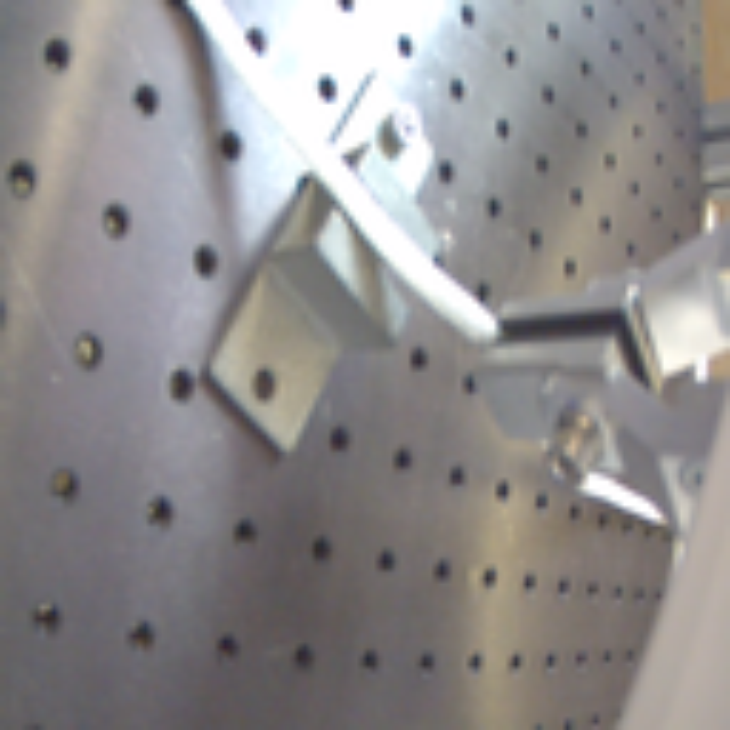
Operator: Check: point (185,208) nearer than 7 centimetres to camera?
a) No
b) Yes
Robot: a
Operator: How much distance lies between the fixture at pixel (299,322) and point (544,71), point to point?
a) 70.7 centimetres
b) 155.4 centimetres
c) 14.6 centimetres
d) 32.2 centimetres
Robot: c
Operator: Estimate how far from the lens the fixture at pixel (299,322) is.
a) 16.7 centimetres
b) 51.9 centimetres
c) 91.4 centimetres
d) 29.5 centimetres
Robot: a
